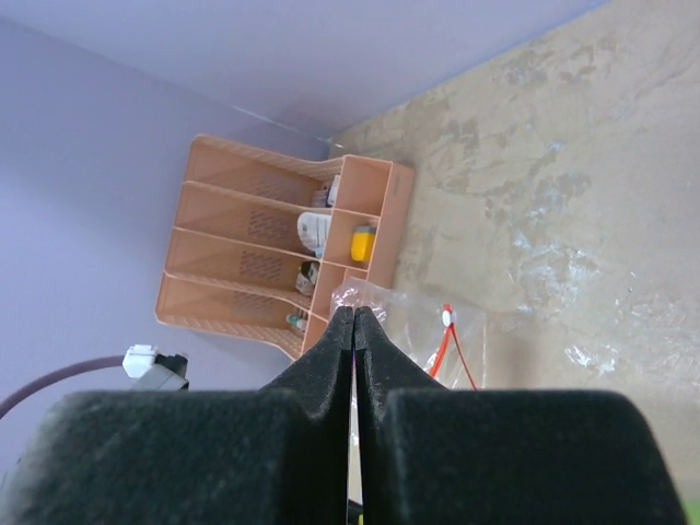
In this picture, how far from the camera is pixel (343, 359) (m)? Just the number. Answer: 0.096
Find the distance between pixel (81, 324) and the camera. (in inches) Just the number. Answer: 29.2
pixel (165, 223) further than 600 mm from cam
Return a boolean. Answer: True
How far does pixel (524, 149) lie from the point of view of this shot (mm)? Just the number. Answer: 471
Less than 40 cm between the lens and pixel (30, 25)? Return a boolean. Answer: False
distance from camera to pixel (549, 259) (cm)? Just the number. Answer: 42.0
